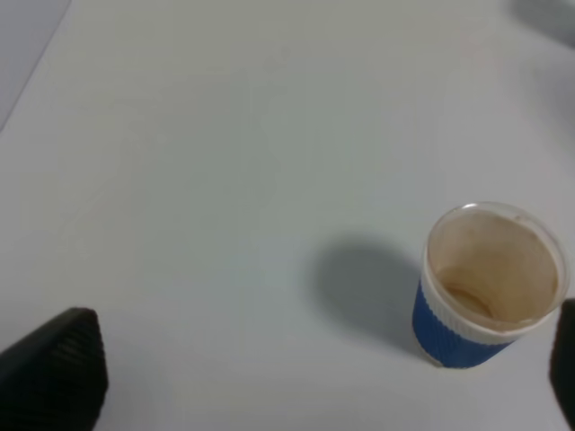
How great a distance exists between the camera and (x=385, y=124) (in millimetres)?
516

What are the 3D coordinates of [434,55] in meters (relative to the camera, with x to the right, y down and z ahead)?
(0.153, -0.162, 0.569)

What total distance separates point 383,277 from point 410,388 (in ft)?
0.284

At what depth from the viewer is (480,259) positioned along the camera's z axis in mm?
363

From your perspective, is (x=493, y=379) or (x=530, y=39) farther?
(x=530, y=39)

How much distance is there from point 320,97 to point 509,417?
0.323 metres

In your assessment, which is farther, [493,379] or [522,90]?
[522,90]

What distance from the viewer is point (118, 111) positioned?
0.528 metres

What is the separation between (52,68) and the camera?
1.842 feet

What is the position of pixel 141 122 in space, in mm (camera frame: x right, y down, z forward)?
(-137, -85, 519)

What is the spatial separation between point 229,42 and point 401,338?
35.9 centimetres

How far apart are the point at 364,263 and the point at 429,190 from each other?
9.3cm

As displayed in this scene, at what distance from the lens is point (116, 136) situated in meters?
0.510

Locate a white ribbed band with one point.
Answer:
[444,304]

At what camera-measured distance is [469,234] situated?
1.145 ft

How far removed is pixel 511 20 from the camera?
59.6 centimetres

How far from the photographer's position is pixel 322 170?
1.601 ft
